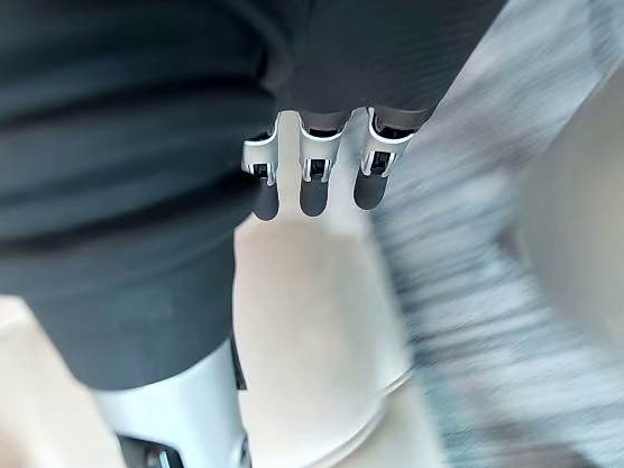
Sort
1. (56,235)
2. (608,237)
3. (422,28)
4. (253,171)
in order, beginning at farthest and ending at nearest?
(608,237), (253,171), (422,28), (56,235)

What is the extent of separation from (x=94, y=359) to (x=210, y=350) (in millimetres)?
21

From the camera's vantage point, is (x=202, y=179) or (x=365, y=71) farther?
(x=365, y=71)

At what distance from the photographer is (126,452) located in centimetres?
7.1

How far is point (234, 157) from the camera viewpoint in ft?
0.202

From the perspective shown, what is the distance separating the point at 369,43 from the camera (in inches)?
2.83

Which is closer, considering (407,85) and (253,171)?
(407,85)

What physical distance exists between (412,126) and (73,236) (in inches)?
4.31

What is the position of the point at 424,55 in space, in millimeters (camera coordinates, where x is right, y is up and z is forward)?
(25, 40, 79)

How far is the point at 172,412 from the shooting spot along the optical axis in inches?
2.60

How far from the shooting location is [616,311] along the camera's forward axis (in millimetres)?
208

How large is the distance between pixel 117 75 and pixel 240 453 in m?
0.084

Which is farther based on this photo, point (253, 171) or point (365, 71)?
point (253, 171)

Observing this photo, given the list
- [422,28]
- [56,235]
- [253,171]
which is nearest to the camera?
[56,235]

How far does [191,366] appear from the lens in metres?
0.066

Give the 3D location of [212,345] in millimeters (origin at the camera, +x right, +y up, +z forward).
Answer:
(-20, -23, 69)

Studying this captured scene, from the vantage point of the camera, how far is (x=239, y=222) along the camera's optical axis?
0.065 metres

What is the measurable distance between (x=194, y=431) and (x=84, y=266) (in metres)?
0.042

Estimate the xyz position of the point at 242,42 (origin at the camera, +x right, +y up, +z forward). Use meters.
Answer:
(-0.011, 0.029, 0.052)

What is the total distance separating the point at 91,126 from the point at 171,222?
18mm

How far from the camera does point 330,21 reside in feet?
0.212

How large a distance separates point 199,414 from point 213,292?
0.026 metres

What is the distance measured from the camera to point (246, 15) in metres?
0.049
